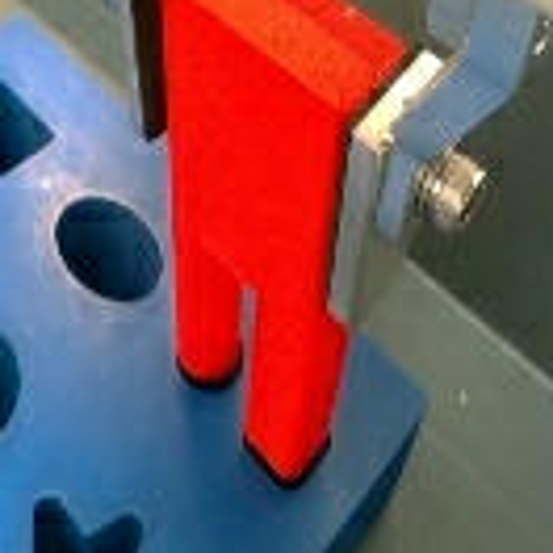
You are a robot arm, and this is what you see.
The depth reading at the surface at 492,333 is 12.1 inches.
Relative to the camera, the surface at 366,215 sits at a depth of 4.6 inches.
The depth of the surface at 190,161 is 5.8 inches.
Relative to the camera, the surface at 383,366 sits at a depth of 8.9 inches.
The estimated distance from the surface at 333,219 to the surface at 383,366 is 4.2 inches.
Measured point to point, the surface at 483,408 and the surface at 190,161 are 7.3 inches apart.
